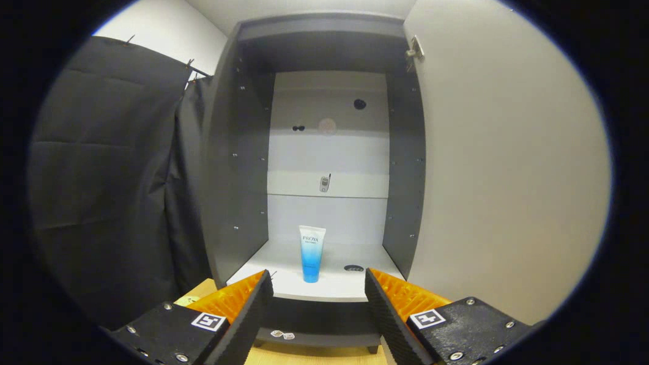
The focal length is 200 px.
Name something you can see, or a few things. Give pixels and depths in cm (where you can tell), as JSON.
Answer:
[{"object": "pale back panel", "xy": [329, 143], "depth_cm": 55.8}, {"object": "black cloth curtain", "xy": [108, 174]}, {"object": "flat white cabinet door", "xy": [506, 174]}, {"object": "white-and-blue plastic squeeze tube", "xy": [311, 253], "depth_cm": 33.7}]

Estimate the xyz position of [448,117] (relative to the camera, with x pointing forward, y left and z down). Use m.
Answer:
(0.212, -0.161, -0.098)

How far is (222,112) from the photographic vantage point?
1.000 feet

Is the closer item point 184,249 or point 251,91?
point 251,91

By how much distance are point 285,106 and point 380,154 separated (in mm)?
325

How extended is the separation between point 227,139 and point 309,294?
1.175ft

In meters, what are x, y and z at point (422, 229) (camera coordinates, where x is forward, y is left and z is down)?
(0.291, -0.160, 0.087)

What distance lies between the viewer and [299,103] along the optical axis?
563mm

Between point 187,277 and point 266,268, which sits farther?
point 187,277

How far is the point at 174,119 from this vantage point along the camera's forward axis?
32.08 inches

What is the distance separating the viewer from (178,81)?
768mm

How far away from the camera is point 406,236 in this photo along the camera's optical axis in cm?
36.3

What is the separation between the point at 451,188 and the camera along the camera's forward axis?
0.216 m

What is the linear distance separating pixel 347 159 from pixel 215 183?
0.362 metres

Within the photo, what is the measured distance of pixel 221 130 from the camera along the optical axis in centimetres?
30.9

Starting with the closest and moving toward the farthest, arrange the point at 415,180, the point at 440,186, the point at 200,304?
the point at 200,304
the point at 440,186
the point at 415,180

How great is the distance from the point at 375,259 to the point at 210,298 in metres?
0.432

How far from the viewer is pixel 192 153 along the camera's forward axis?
795mm
